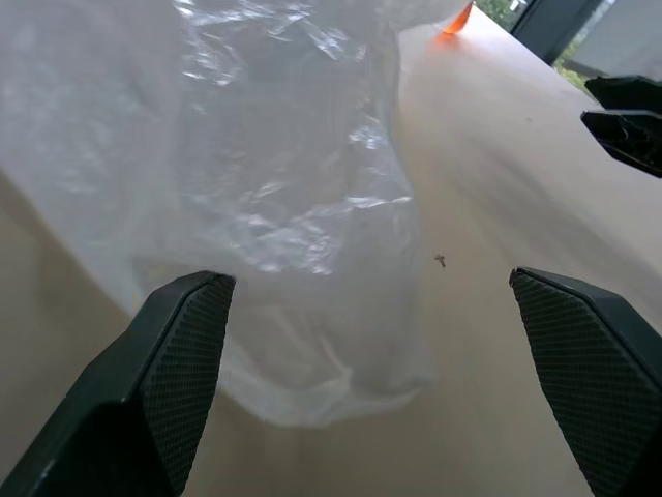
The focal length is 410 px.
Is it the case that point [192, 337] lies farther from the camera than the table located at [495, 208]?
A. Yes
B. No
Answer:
B. No
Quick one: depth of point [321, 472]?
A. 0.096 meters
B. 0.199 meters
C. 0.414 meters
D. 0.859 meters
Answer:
A. 0.096 meters
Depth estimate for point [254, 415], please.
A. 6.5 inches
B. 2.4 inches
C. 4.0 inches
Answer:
C. 4.0 inches
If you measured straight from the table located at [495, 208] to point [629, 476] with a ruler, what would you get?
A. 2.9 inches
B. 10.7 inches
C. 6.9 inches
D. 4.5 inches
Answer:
C. 6.9 inches
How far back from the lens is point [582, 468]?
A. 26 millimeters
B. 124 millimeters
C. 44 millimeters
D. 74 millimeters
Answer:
D. 74 millimeters
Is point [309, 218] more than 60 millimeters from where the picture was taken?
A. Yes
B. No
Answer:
A. Yes
